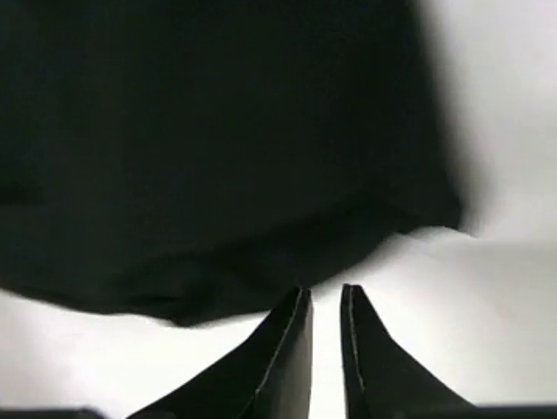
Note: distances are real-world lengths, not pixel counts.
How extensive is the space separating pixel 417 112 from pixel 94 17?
0.526 ft

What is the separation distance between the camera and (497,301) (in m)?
0.21

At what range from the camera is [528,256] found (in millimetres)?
197

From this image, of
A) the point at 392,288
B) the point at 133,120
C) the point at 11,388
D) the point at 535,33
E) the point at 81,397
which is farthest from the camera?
the point at 11,388

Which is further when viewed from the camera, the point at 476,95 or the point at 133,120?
the point at 133,120

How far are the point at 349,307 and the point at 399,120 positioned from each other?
0.336 ft

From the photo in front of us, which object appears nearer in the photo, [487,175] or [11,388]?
[487,175]

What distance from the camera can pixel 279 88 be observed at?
0.23 metres

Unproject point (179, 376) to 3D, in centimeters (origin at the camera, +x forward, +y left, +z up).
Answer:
(40.4, 6.3, -10.7)

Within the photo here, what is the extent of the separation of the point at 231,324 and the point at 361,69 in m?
0.18

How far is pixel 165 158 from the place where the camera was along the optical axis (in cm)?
28.6

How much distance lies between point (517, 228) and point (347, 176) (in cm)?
6.4

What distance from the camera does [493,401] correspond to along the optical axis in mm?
227

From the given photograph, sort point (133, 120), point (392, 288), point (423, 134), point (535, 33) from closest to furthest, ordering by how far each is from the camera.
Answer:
point (535, 33), point (423, 134), point (392, 288), point (133, 120)

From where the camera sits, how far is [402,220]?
0.23 m

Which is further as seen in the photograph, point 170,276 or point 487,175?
point 170,276

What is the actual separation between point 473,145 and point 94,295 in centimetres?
25.1

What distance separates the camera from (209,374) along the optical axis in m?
0.09

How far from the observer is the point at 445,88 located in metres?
0.20

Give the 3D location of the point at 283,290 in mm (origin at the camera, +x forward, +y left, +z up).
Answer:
(274, -3, -36)

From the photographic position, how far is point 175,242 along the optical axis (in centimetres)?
30.0

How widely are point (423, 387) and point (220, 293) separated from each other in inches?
8.64

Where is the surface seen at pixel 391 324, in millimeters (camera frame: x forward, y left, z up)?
(253, -47, -48)
